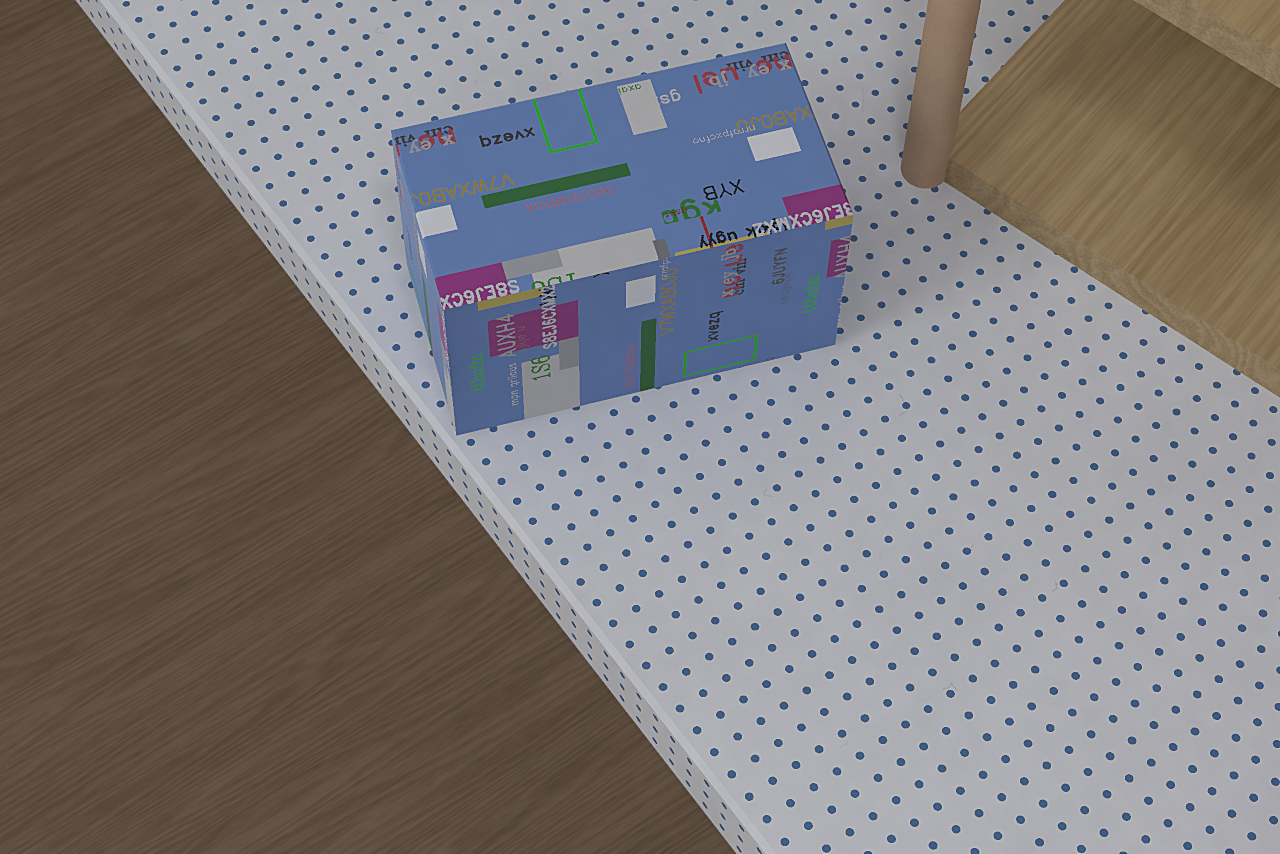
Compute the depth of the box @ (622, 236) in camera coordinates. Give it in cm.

77 cm

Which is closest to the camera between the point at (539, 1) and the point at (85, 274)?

the point at (539, 1)

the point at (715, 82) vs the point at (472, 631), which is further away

the point at (472, 631)

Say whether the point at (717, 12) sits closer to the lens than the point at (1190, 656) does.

no

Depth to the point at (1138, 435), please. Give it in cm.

83 cm

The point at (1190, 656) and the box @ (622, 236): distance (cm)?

21 cm

